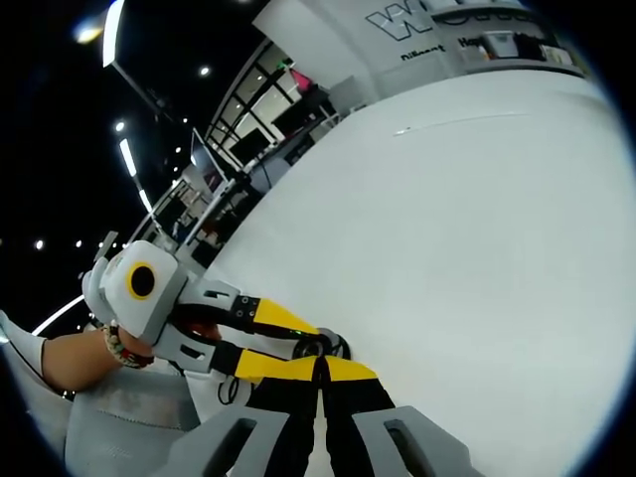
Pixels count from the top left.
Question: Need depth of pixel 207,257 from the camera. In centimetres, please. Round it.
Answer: 346 centimetres

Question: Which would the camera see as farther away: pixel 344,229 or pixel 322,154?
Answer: pixel 322,154

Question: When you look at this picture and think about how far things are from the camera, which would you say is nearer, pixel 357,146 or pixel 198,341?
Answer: pixel 198,341

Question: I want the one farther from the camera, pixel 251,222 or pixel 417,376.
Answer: pixel 251,222

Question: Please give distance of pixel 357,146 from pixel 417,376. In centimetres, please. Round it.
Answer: 47 centimetres

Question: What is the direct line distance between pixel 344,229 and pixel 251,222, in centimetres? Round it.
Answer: 37 centimetres

